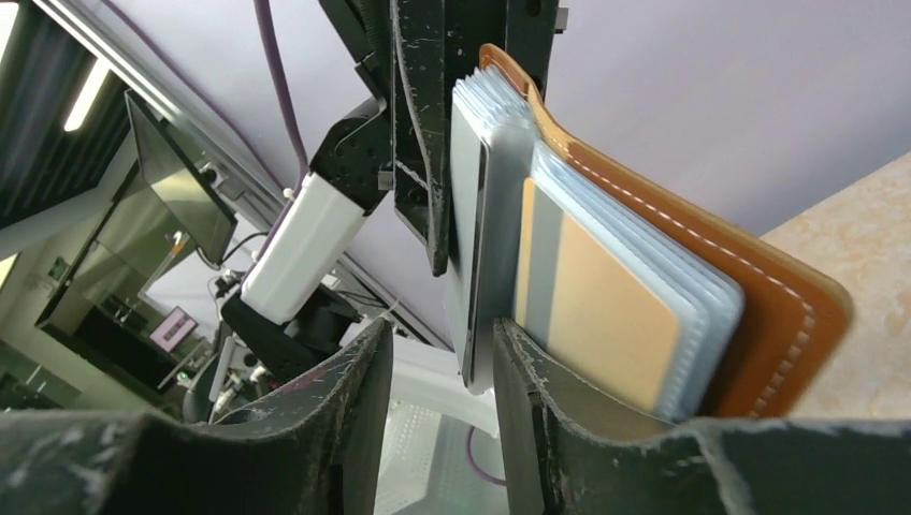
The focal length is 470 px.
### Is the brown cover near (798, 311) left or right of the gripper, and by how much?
2.1 in to the right

